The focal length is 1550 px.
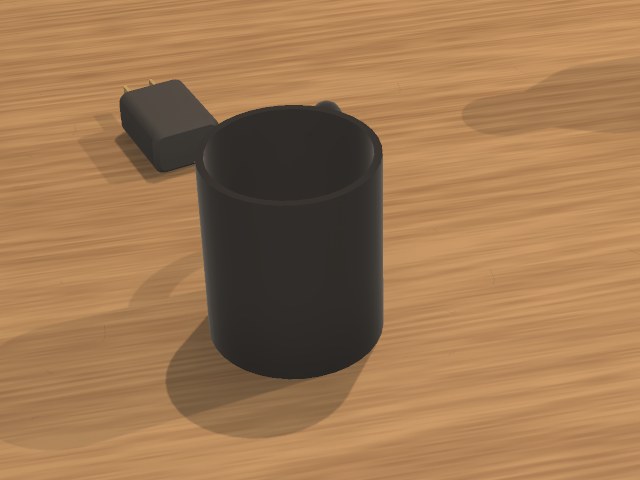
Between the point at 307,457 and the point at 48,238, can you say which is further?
the point at 48,238

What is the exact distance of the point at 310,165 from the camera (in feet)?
1.94

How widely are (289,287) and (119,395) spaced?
0.08 meters

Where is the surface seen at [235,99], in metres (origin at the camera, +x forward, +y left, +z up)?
(0.738, 0.040, 0.067)

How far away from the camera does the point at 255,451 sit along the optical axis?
54.0 cm

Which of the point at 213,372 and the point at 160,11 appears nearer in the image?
the point at 213,372

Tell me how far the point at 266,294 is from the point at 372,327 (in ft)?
0.16

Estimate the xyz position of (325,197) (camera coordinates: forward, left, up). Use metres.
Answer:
(0.530, -0.002, 0.014)

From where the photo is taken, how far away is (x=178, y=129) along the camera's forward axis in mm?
678

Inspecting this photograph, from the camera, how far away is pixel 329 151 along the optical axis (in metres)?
0.58

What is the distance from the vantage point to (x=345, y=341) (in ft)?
1.86

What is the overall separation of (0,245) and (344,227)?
0.581 feet

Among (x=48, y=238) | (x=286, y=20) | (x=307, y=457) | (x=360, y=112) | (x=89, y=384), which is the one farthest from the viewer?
(x=286, y=20)

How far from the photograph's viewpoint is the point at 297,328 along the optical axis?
0.56 metres

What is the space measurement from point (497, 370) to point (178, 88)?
220 mm

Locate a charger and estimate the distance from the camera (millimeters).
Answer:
(165, 123), 680 millimeters

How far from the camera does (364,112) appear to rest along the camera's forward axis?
725 millimetres

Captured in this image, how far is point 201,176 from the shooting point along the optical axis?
1.779 feet
